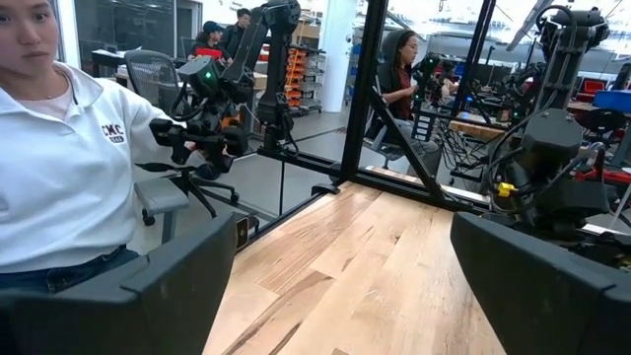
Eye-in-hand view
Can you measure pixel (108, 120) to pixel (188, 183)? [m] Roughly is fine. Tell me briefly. About 1.6 metres, straight-line.
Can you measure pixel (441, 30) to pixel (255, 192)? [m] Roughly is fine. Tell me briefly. About 3.7 metres, straight-line.
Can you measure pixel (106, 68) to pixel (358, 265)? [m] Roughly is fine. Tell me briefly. About 3.6 metres, straight-line.
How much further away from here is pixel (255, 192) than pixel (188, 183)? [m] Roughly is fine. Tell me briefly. by 0.4 metres
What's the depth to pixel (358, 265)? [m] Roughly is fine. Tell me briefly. Somewhere near 0.5 metres.
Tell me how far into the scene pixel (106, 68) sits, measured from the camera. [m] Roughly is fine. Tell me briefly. Around 3.2 metres.
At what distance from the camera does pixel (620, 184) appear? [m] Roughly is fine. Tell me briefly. 3.0 metres or so.
